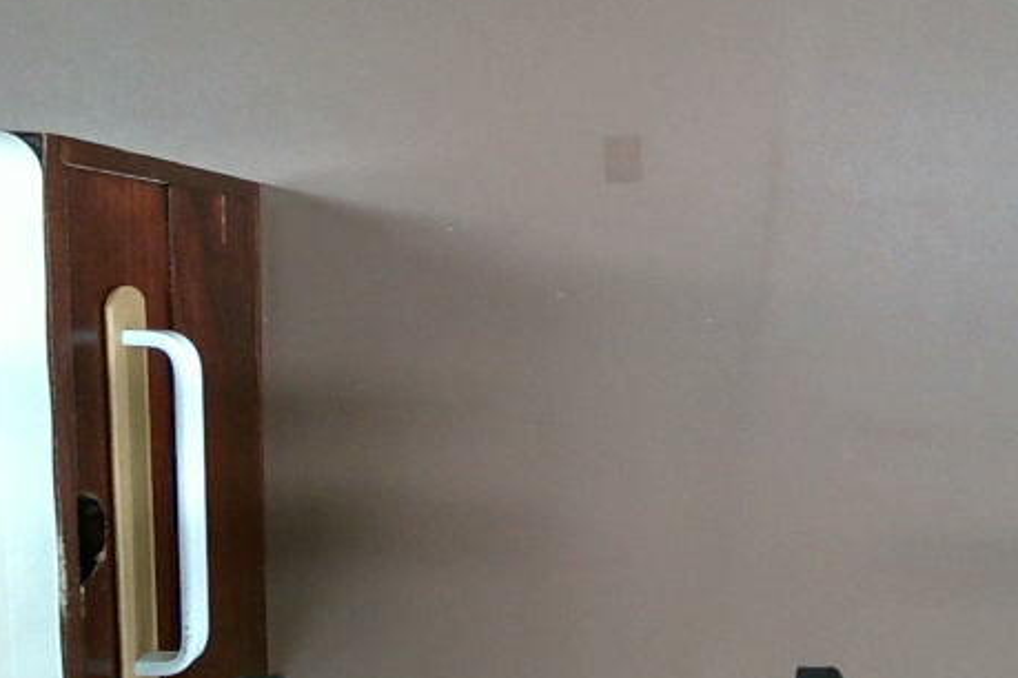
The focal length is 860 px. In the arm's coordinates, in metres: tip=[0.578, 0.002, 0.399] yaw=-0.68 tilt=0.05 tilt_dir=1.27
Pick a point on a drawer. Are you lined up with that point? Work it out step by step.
Drawer: at (218, 269)
Going straight down, the gripper lands at: (589, 377)
Error right in the image: about -0.212 m
Error up in the image: about 0.072 m
Image right, in the arm's axes = (cos(yaw), sin(yaw)) = (cos(-0.68), sin(-0.68)) = (0.778, -0.629)
Image up, in the arm's axes = (-sin(yaw), cos(yaw)) = (0.629, 0.778)
Move = error right * image right + error up * image up = -0.212 * (0.778, -0.629) + 0.072 * (0.629, 0.778) = (-0.120, 0.189) m
Goal = tip + move = (0.578, 0.002) + (-0.120, 0.189) = (0.458, 0.191) m
Length of the move = sqrt((-0.120)^2 + 0.189^2) = 0.224 m
Lined up (within 0.02 m)? 0.224 >= 0.02, so no
